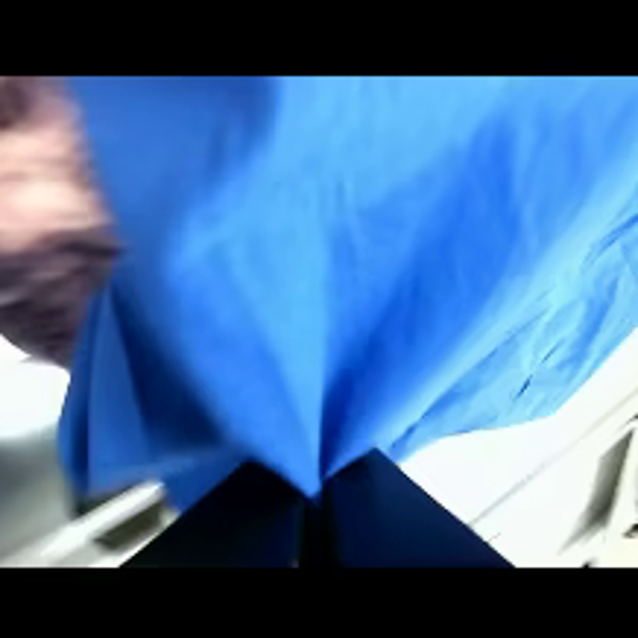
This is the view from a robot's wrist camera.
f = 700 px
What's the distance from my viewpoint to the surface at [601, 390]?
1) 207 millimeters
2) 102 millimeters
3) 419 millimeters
3) 419 millimeters
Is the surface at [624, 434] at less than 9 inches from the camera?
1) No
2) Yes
1) No
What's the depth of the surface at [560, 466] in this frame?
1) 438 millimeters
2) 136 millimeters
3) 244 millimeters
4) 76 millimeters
1) 438 millimeters
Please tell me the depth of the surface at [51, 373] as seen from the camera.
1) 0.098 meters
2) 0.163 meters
2) 0.163 meters
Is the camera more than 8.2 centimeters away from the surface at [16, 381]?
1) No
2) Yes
2) Yes
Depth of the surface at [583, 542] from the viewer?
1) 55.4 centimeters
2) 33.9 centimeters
1) 55.4 centimeters
